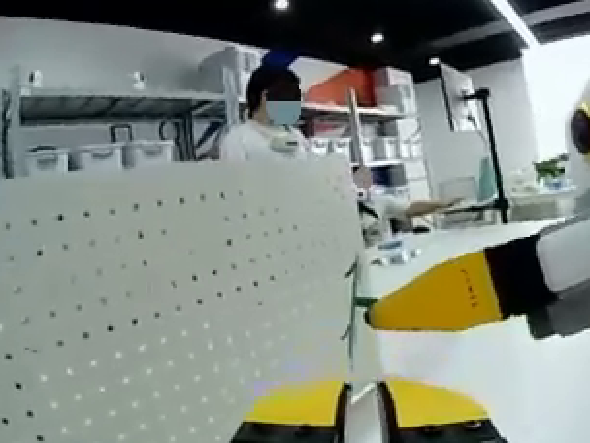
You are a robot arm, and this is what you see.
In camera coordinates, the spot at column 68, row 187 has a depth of 0.32 m.
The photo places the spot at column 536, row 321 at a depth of 0.13 m.
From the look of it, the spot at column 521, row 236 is 1.52 m from the camera.
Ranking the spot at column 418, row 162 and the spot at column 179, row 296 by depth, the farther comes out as the spot at column 418, row 162.
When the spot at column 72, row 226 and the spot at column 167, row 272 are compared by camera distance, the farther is the spot at column 167, row 272.
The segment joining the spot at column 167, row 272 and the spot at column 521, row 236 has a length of 1.54 m.
